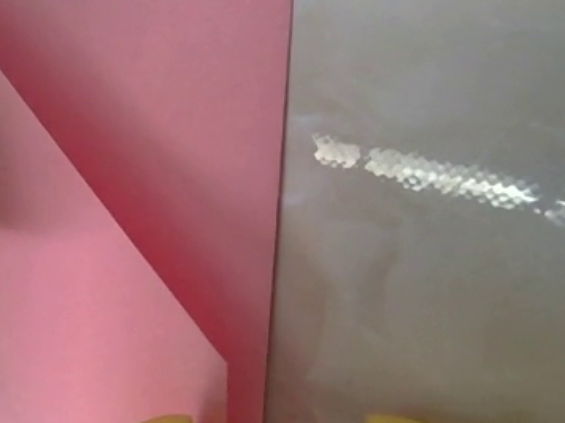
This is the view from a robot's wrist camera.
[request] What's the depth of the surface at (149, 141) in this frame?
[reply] 4.4 inches
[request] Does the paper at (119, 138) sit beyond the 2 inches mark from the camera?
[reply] yes
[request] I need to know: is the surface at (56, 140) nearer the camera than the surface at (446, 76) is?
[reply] no
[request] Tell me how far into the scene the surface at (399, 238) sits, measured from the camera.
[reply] 3.5 inches
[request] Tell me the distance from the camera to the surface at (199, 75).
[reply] 4.1 inches
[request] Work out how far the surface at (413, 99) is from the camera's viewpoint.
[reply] 3.4 inches
